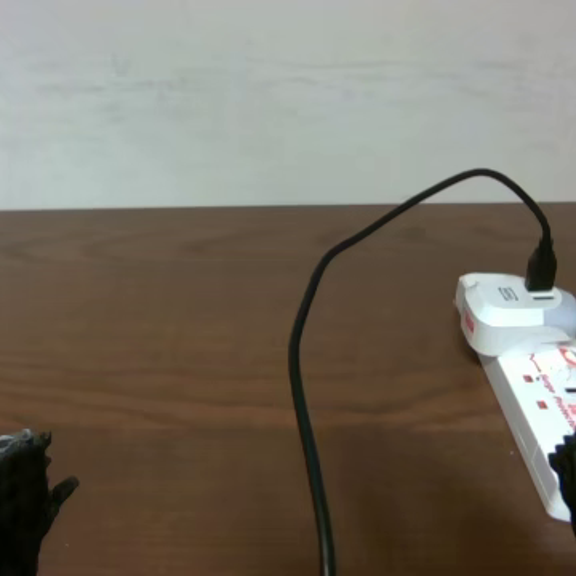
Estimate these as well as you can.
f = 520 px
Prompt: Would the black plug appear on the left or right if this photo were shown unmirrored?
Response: Right.

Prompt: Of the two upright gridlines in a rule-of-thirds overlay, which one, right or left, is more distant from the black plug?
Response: Left.

